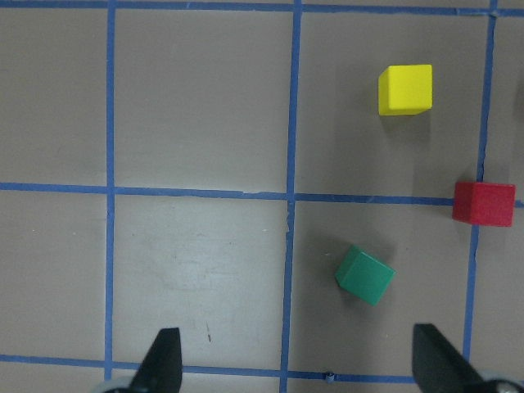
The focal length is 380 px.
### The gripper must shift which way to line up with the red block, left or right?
Going by the photo, right.

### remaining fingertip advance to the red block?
It's 0.283 m.

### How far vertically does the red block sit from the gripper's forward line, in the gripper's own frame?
Shift 0.020 m up to line up.

